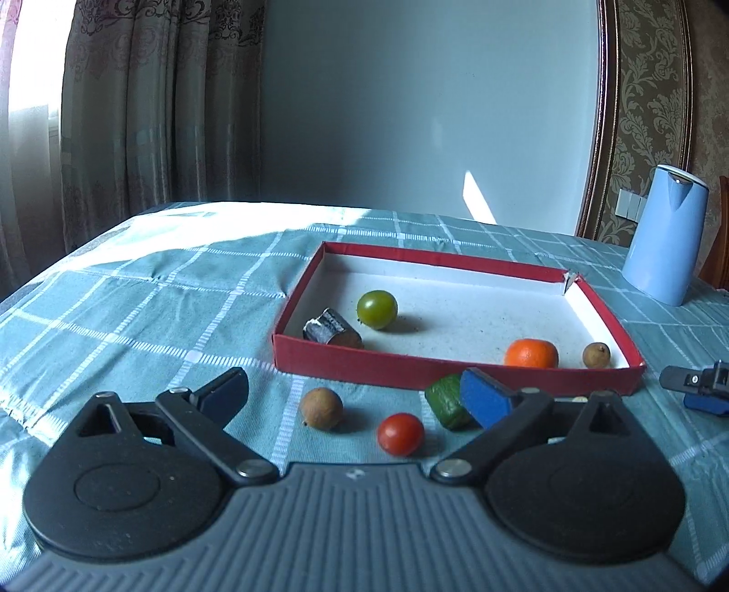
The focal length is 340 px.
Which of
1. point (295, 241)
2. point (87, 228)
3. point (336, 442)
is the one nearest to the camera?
point (336, 442)

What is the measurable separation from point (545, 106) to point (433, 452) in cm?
113.2

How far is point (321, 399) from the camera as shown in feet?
0.62

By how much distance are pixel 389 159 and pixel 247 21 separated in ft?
2.64

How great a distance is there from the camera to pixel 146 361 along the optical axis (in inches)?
8.86

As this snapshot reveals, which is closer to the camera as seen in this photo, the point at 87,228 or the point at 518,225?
the point at 87,228

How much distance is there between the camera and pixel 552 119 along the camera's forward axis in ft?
2.87

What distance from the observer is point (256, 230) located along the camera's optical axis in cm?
50.3

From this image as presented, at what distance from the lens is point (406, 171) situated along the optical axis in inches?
44.00

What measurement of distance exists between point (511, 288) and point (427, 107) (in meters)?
0.88

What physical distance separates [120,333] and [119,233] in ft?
1.06

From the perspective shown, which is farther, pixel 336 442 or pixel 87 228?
pixel 87 228

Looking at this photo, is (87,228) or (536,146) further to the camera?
(536,146)

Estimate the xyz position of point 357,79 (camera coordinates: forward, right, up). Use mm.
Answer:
(1028, 6, 736)

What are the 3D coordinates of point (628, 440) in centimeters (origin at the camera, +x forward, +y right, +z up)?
(5.4, 6.4, -3.5)

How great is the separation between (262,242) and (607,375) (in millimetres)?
434

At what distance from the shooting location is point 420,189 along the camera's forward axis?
1126 millimetres

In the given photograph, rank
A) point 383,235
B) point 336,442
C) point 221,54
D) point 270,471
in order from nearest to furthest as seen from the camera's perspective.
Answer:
point 270,471
point 336,442
point 383,235
point 221,54

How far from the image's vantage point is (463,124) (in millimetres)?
990

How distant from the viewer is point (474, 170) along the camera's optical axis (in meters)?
1.04

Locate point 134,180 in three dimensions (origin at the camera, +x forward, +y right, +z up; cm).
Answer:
(72.6, -58.2, 28.7)

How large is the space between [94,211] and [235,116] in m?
0.62

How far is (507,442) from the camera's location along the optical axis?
0.07m
